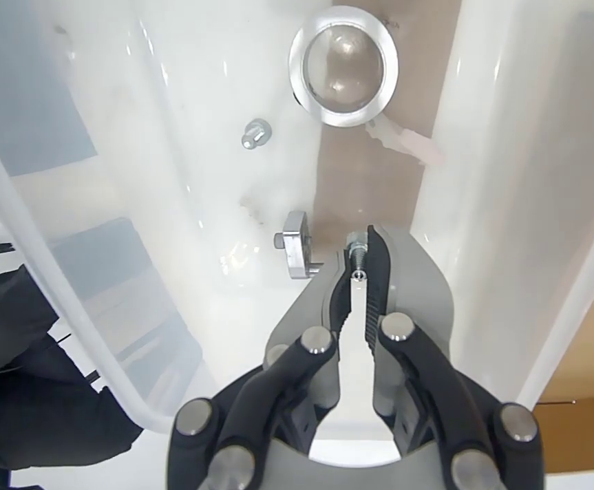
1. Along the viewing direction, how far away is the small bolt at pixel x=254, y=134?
6.9 inches
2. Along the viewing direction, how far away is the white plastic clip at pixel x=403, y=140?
6.8 inches
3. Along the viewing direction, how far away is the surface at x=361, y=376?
11.4 inches
